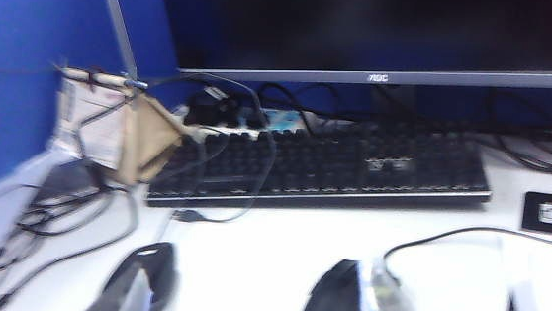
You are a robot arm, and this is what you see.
Is the upside-down mouse at x=157, y=265 to the gripper's left or to its right?

left

If we only count the gripper's forward direction, how far is the upside-down mouse at x=157, y=265 from the fingertips (centimeters)? Roughly is fine. Just the number.

22

